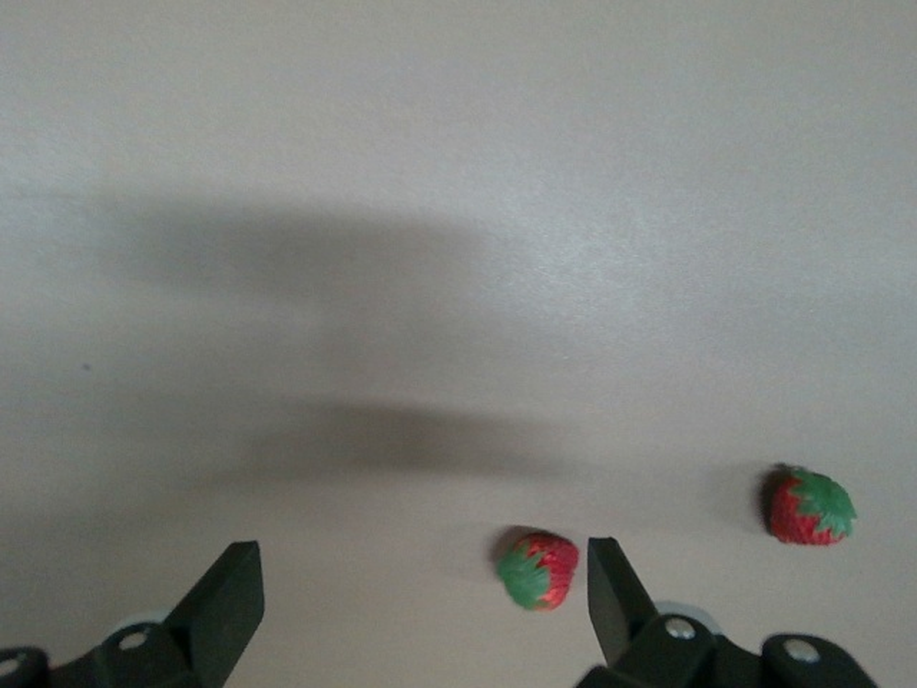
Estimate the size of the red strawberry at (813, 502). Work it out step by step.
Physical size ≈ 2.9 cm
Opposite edges: (810, 543), (816, 474)
Apparent size = √((816 - 810)² + (543 - 474)²) = 69 px
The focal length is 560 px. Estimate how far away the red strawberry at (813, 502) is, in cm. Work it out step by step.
Distance from the camera = focal length · physical size / apparent size = 560 · 2.9 / 69 = 23.5 cm
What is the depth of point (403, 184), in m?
0.226
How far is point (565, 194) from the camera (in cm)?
22.9
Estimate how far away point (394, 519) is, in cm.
25.2
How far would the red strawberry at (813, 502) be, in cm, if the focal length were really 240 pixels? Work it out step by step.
Distance from the camera = focal length · physical size / apparent size = 240 · 2.9 / 69 = 10.1 cm
